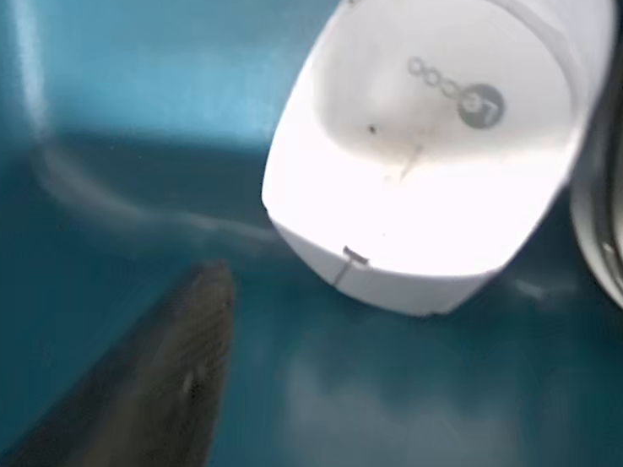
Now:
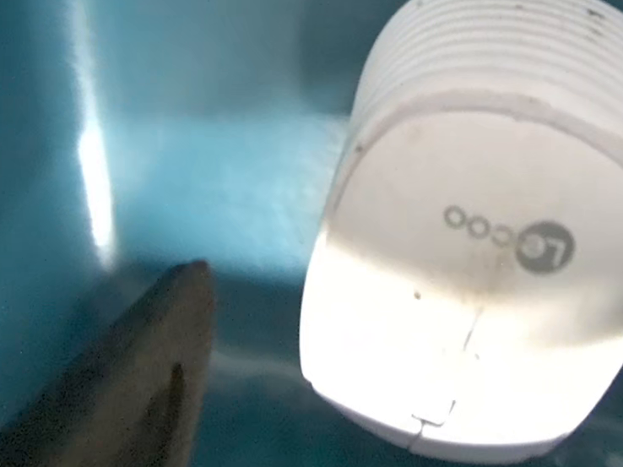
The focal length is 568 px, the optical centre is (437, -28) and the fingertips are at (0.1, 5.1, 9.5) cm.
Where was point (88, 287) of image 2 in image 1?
[22, 151]
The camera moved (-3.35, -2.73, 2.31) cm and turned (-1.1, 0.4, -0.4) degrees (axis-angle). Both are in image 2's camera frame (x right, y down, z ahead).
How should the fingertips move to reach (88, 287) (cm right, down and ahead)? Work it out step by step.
In image 1: (22, 151)
Lens distortion: small
With the camera's turn undone = (22, 151) rotated by (1.1, -0.4, 0.4) degrees = (17, 137)
Shift in y = 137 - 287 = -150 px
Pixels from centre = 137 - (-28) = 165 px
Depth = (focal length * move down - pixels from centre * move ahead) / shift = (568 * (-2.73) - 165 * 2.31) / (-150) = (-1550.64 - 381.15) / (-150) = -1931.79 / (-150) = 12.9 cm
Right of the camera ~ -7.9 cm
Down from the camera ~ 6.7 cm
From the fingertips = (right, down, depth) - fingertips = (-7.9, 6.7, 12.9) - (0.1, 5.1, 9.5) = (-8.0, 1.6, 3.4) cm
Between the fingers? no
